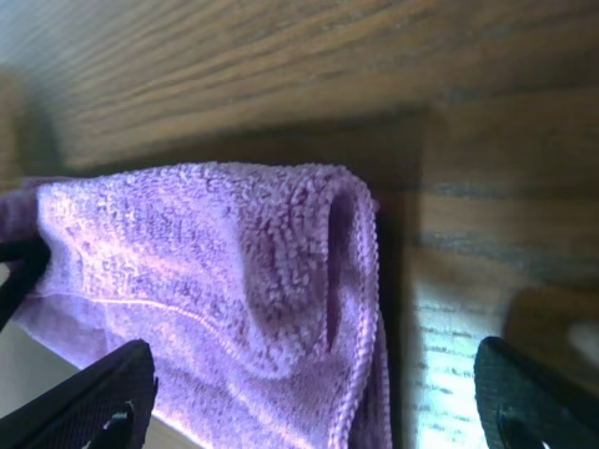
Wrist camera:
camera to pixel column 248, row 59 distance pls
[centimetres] 15.1 cm
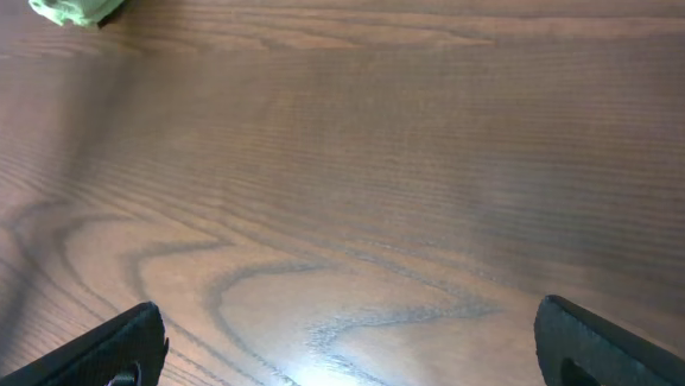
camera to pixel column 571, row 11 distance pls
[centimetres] 25.8 cm
